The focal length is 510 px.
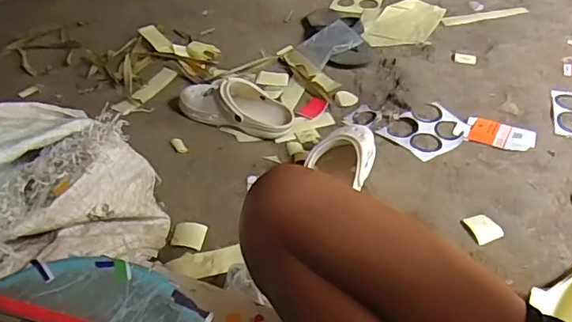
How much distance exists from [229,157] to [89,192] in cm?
35.2

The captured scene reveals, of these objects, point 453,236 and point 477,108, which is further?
point 477,108

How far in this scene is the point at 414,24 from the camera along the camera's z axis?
4.139 ft

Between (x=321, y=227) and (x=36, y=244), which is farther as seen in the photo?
(x=36, y=244)

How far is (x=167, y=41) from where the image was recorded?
4.097ft

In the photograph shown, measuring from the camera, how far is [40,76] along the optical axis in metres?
1.16

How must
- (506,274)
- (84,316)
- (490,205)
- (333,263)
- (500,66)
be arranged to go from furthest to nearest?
(500,66) > (490,205) > (506,274) > (333,263) > (84,316)

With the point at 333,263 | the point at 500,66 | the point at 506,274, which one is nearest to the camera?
the point at 333,263

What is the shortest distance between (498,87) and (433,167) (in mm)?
300

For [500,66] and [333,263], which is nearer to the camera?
[333,263]

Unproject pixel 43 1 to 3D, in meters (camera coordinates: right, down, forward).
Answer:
(-0.674, -0.441, 1.425)

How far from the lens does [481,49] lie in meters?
1.13

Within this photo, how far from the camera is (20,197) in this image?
0.55m

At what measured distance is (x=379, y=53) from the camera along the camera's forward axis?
46.97 inches

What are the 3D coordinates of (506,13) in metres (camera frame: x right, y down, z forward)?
(0.528, -0.354, 1.237)

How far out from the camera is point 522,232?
2.490 ft

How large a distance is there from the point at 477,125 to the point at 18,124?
746 mm

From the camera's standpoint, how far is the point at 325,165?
857 mm

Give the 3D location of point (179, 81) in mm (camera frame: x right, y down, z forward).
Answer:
(-241, -178, 1157)

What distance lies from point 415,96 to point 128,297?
0.78 m

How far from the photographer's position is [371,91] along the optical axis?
3.536 feet

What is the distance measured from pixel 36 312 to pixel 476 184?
2.261 ft

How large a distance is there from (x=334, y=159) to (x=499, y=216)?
273mm
